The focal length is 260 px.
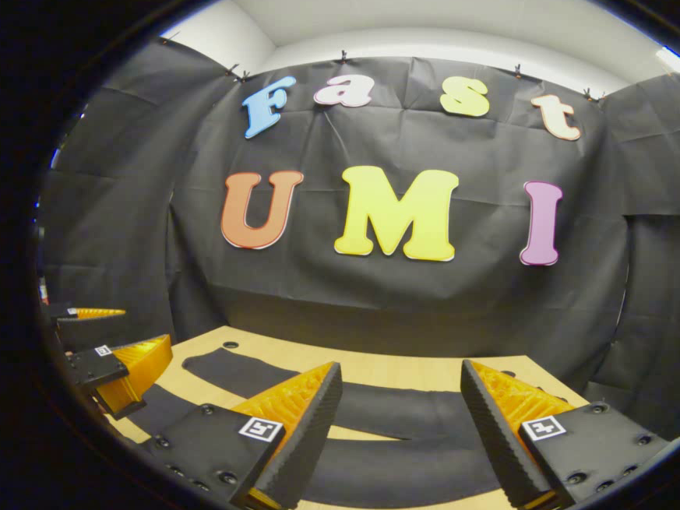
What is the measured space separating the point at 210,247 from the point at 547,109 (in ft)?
4.852

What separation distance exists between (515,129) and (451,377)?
1008 millimetres

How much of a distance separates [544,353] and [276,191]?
3.838 feet

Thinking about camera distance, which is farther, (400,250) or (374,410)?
(400,250)

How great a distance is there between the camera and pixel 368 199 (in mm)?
747

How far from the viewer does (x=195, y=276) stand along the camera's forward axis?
2.883ft

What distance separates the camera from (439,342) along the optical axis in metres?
0.731

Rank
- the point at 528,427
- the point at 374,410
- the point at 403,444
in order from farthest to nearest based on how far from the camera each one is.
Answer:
the point at 374,410, the point at 403,444, the point at 528,427

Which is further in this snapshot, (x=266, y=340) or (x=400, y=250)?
(x=266, y=340)

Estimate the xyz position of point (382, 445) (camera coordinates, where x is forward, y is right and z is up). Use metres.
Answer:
(0.304, 0.044, -0.369)

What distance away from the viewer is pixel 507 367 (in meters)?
0.584

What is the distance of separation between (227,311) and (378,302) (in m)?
0.594

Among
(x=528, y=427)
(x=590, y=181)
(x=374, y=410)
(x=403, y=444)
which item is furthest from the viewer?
(x=590, y=181)

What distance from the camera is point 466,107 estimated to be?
697 mm

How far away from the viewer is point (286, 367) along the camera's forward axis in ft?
2.120

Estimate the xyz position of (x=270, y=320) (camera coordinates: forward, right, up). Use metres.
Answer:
(0.842, -0.257, -0.256)

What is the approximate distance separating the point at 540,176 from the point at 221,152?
3.926 feet

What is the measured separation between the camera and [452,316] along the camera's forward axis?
27.44 inches

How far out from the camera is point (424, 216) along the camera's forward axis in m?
0.703

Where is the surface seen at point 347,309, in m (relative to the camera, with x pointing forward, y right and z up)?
(0.769, 0.021, -0.194)

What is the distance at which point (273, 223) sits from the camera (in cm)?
81.3

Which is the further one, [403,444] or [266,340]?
[266,340]

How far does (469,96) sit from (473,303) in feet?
2.943
